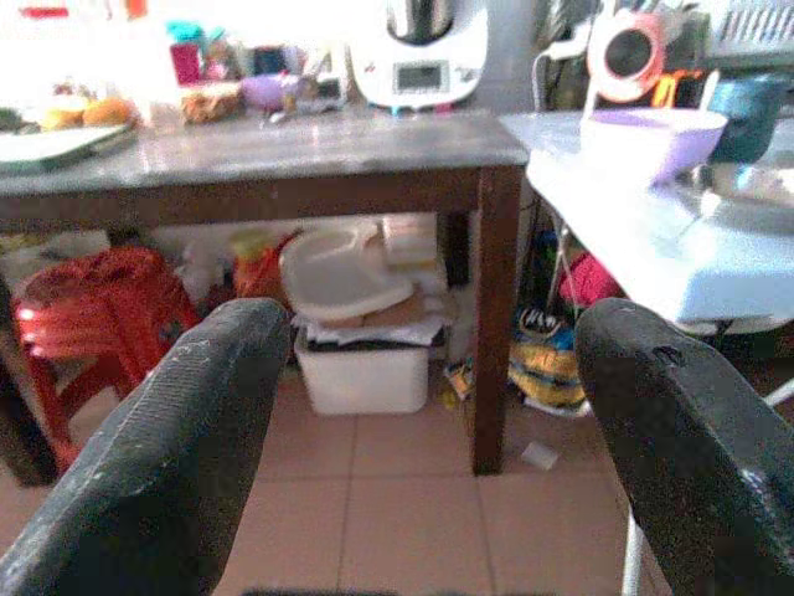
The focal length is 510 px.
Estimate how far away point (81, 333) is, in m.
0.943
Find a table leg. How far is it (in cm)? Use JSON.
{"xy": [500, 183], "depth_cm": 76.0}
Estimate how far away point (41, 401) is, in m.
1.034
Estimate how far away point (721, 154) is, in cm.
57.9
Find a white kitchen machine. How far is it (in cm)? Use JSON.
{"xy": [417, 50], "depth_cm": 105.9}
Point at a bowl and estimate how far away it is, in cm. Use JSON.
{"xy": [638, 145], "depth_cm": 50.1}
